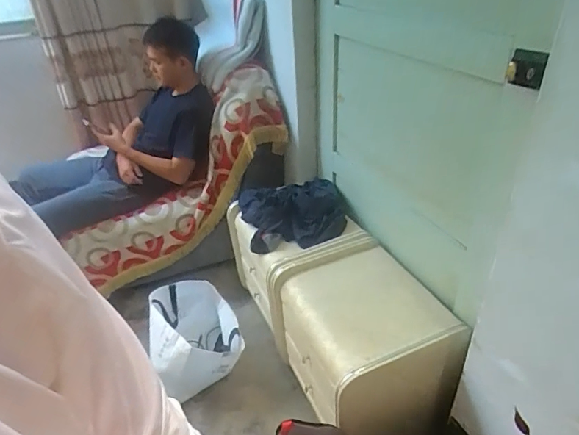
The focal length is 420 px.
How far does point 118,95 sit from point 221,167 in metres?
0.804

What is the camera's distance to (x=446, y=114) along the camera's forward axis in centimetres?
116.6

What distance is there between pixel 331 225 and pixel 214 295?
53.8 cm

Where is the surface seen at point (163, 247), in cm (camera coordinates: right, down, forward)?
(-54.8, 13.3, 180.5)

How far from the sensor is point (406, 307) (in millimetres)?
1187

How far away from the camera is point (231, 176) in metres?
1.716

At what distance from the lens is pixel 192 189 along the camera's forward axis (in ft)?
5.745

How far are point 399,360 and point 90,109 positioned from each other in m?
1.833

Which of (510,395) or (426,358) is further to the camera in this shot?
(426,358)

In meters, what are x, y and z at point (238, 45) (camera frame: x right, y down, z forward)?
(-0.206, -0.695, 1.674)

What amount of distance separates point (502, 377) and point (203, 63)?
143.7cm

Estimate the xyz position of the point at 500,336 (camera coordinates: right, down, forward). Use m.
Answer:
(0.453, 0.257, 0.893)

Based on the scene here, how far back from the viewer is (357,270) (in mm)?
1316

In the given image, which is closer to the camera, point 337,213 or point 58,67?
point 337,213

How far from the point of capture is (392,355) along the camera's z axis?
1006mm

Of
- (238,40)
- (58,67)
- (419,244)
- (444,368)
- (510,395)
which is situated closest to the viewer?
(510,395)

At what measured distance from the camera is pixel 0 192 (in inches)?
5.92

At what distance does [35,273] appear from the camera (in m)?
0.150

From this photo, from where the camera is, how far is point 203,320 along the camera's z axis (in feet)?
5.651

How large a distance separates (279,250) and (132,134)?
33.50 inches

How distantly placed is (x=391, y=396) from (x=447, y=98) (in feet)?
2.612

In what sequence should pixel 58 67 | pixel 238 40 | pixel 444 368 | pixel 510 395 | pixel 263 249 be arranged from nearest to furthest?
pixel 510 395 → pixel 444 368 → pixel 263 249 → pixel 238 40 → pixel 58 67

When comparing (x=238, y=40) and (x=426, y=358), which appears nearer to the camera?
(x=426, y=358)
